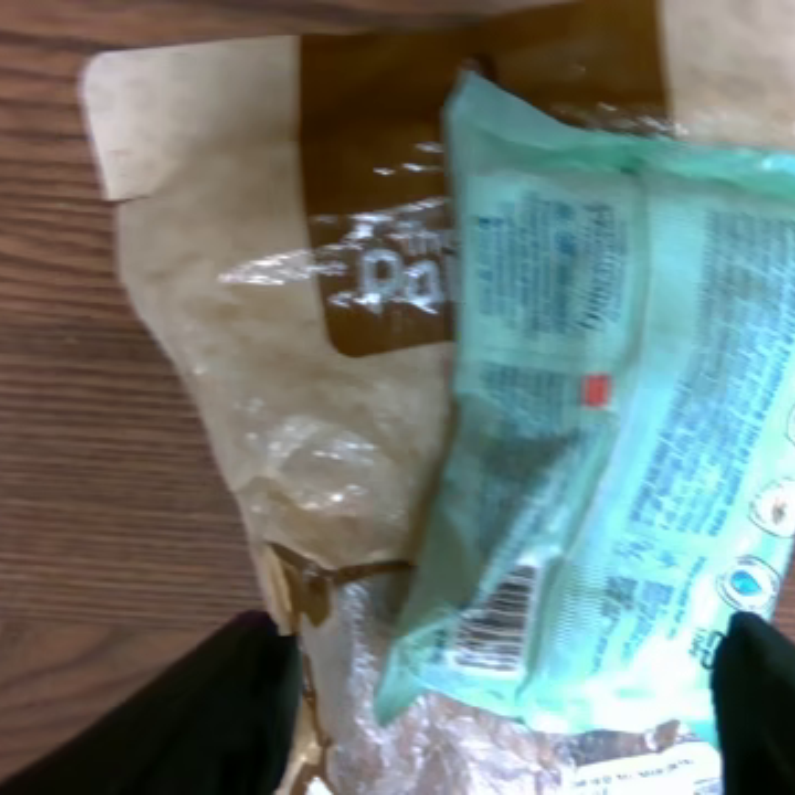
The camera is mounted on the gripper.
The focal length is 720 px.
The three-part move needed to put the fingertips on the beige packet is 1.6 inches to the left, 2.3 inches up and 2.9 inches forward.
